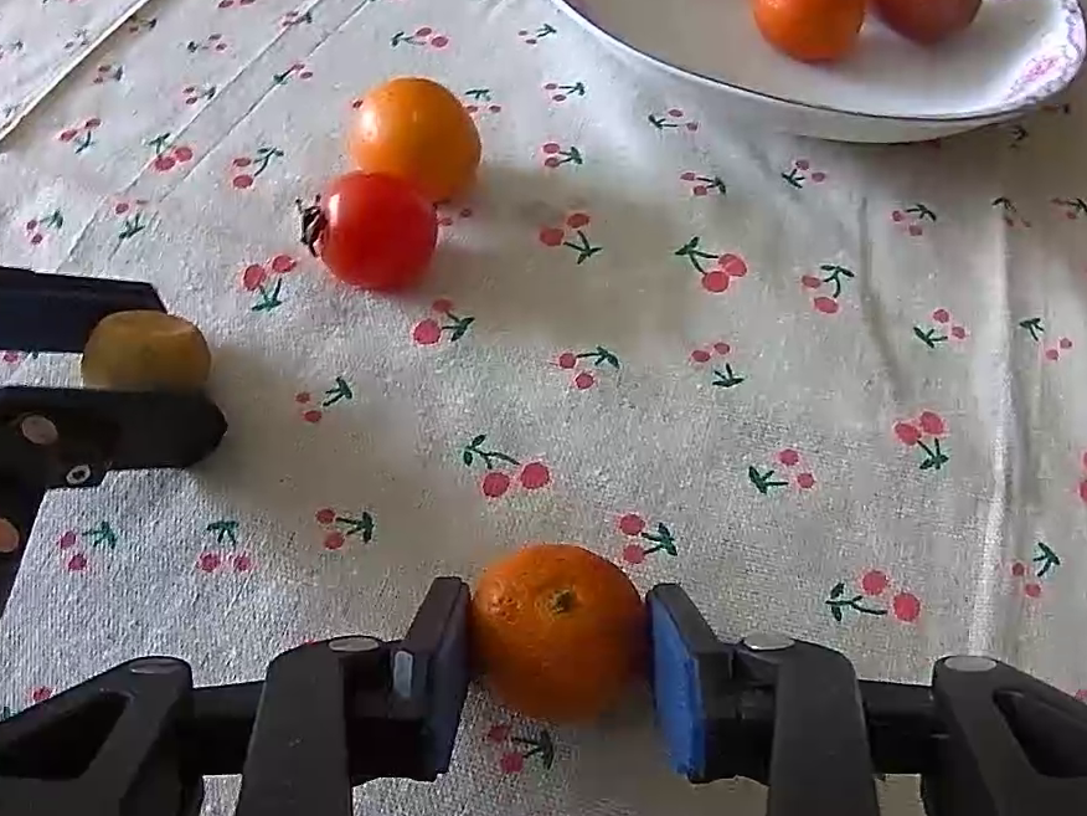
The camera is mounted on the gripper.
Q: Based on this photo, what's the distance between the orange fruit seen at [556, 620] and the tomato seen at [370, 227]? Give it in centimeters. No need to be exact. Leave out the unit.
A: 11
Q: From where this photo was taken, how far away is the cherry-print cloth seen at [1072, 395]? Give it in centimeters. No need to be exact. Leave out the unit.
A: 20
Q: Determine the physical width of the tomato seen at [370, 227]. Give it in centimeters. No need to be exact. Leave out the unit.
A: 3
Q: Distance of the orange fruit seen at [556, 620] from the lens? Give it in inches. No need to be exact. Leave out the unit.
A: 5
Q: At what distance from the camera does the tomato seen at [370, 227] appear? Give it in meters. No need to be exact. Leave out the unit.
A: 0.21
